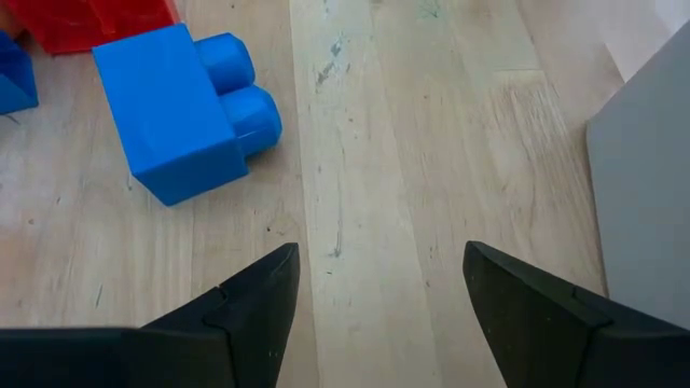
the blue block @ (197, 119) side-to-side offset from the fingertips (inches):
2.7 left
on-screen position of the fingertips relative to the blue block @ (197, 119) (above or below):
below
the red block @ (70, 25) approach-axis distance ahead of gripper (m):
0.085
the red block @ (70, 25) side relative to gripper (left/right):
left
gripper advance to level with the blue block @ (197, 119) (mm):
39
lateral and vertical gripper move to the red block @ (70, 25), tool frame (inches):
5.6 left / 2.9 up
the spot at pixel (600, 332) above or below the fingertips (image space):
below
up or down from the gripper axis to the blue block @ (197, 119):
up
